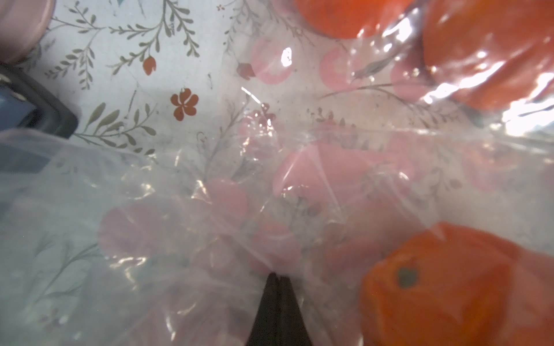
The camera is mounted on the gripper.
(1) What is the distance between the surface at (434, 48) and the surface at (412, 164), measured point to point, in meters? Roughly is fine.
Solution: 0.06 meters
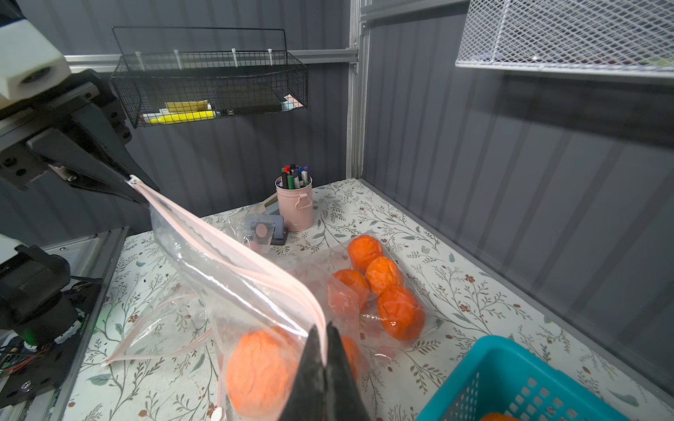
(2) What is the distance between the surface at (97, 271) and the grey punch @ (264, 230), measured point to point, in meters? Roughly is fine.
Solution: 0.36 meters
